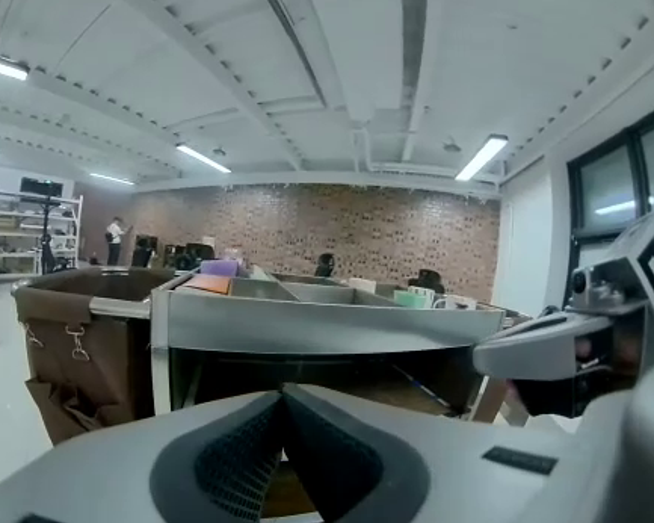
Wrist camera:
Looking from the camera, how much further away is point (x=169, y=194) than point (x=441, y=241)? 0.74m.
Estimate the camera's range to point (x=237, y=182). 4.12m.
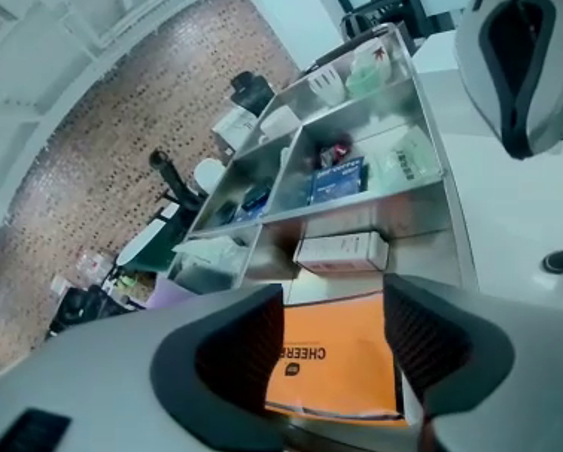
Looking from the camera, how much further away is point (x=195, y=145) than point (x=355, y=267)? 3.01m.
Estimate the camera's range to point (x=176, y=228). 2.48m.
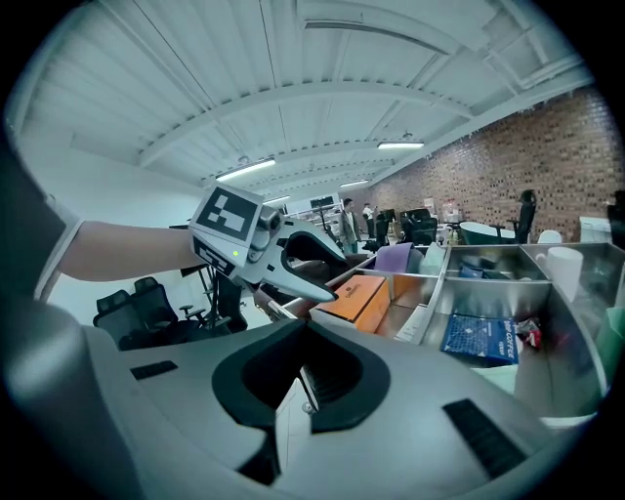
Looking from the camera, how much further away is point (x=425, y=263) than point (x=241, y=255)? 0.17m.
Estimate the camera's range to point (x=345, y=160). 3.61m.
